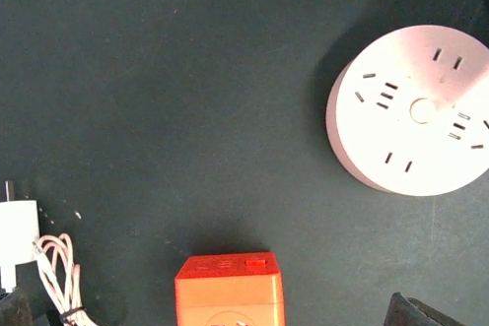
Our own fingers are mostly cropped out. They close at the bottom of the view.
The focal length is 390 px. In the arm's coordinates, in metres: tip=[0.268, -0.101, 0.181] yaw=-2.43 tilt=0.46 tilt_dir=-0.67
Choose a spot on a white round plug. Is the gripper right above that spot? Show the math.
White round plug: pixel (418, 119)
Where the gripper would land: (234, 233)
Offset right in the image ≈ 0.109 m
Offset up in the image ≈ 0.073 m
Image right, in the arm's axes = (cos(yaw), sin(yaw)) = (cos(-2.43), sin(-2.43)) = (-0.757, -0.653)
Image up, in the arm's axes = (-sin(yaw), cos(yaw)) = (0.653, -0.757)
Move = offset right × image right + offset up × image up = 0.109 × (-0.757, -0.653) + 0.073 × (0.653, -0.757) = (-0.035, -0.126) m
Target = tip + move = (0.268, -0.101) + (-0.035, -0.126) = (0.233, -0.227) m
Length of the move = √((-0.035)² + (-0.126)²) = 0.131 m
Lined up (within 0.02 m)? 0.131 ≥ 0.02, so no
